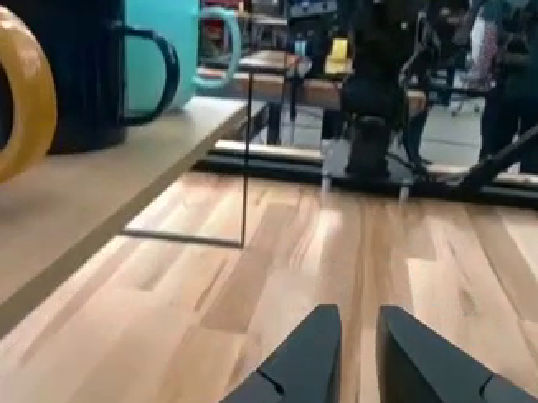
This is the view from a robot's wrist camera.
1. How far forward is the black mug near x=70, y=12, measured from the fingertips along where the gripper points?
200 mm
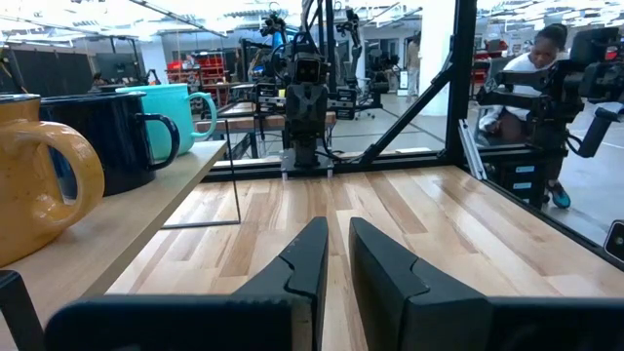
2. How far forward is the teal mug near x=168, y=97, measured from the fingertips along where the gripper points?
310 mm
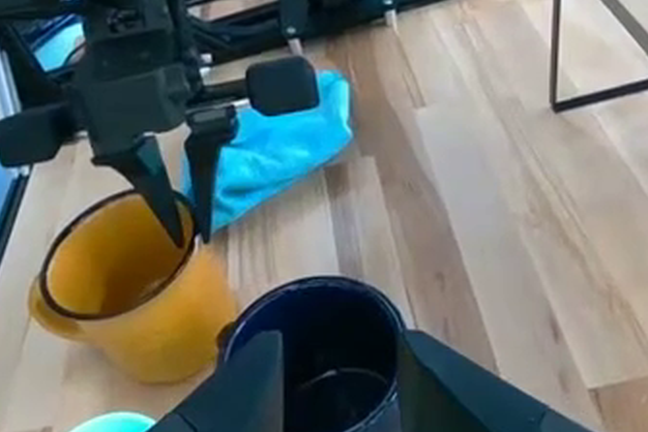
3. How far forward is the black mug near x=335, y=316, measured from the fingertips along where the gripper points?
230 mm
